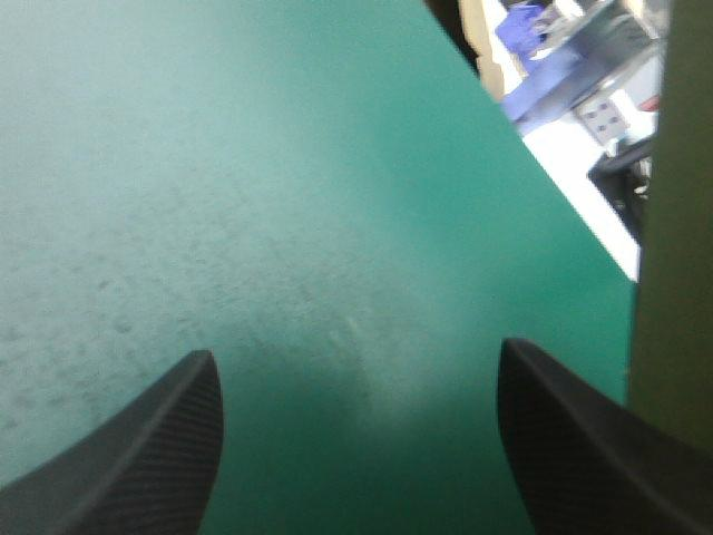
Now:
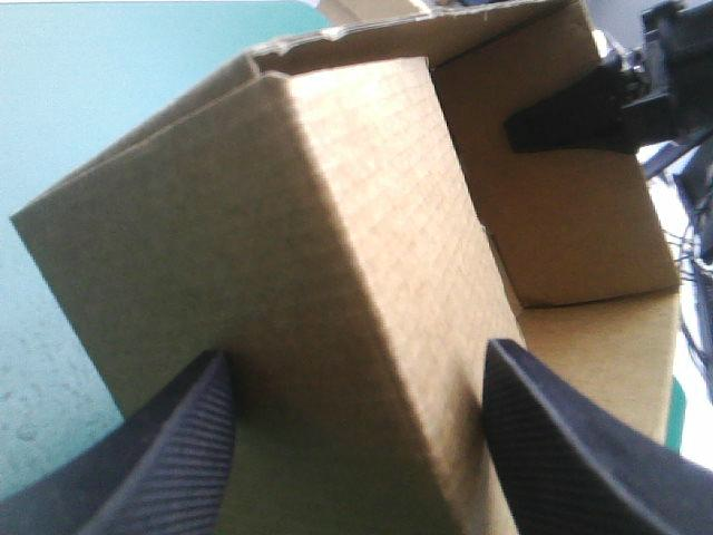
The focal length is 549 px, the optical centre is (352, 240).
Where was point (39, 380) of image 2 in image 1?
[142, 275]
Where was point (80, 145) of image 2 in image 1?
[155, 47]
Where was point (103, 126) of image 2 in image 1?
[174, 30]
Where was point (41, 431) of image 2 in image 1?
[149, 324]
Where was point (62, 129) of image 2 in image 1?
[136, 28]
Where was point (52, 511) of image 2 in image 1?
on the gripper
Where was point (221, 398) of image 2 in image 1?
on the gripper
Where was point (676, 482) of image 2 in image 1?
on the gripper
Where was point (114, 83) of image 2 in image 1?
out of view
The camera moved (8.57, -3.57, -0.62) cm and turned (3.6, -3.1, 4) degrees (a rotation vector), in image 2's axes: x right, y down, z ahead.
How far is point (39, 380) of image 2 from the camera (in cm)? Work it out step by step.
In image 1: (142, 275)
Lens distortion: small
Without the rotation = (142, 275) rotated by (-3.6, 3.1, -4) degrees = (178, 322)
Shift in x = 178 - 39 = 139 px
Pixels from centre = 178 - 352 = -174 px
Depth = (focal length · move right - pixels from centre · move ahead) / shift = (549 · 8.57 - (-174) · (-0.62)) / 139 = (4704.93 - 107.88) / 139 = 4597.05 / 139 = 33.1 cm
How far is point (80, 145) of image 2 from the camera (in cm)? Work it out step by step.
In image 1: (155, 47)
Lens distortion: small
Without the rotation = (155, 47) rotated by (-3.6, 3.1, -4) degrees = (180, 101)
Shift in x = 180 - 80 = 100 px
Pixels from centre = 180 - 352 = -172 px
Depth = (focal length · move right - pixels from centre · move ahead) / shift = (549 · 8.57 - (-172) · (-0.62)) / 100 = (4704.93 - 106.64) / 100 = 4598.29 / 100 = 46.0 cm
